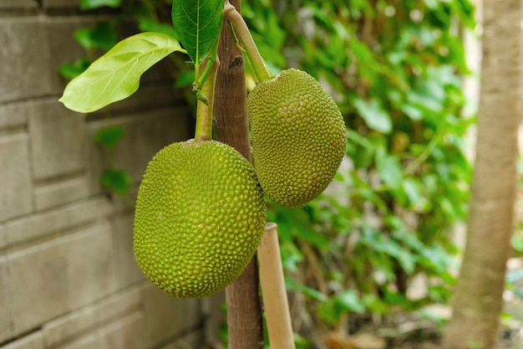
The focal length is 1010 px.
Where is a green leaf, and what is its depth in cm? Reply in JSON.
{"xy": [118, 71], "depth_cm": 137.6}
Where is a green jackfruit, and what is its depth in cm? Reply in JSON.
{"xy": [197, 218], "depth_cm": 127.0}
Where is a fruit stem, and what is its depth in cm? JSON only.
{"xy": [205, 103], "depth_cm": 134.6}
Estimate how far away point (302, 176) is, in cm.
134.5
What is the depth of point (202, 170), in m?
1.297
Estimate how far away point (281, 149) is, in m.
1.358
